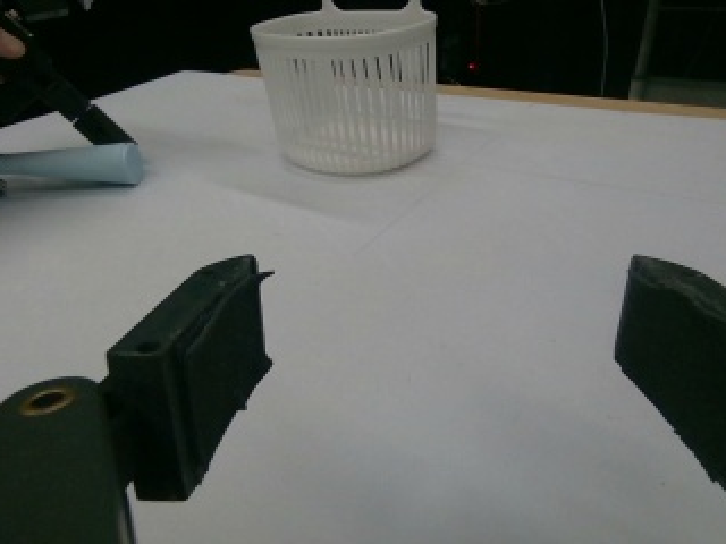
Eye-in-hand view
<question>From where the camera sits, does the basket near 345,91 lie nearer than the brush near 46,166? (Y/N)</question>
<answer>Y</answer>
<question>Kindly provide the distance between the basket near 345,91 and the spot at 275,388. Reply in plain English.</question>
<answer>Somewhere around 198 millimeters.</answer>
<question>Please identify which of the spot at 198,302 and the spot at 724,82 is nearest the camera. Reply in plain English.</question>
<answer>The spot at 198,302, it seems.</answer>
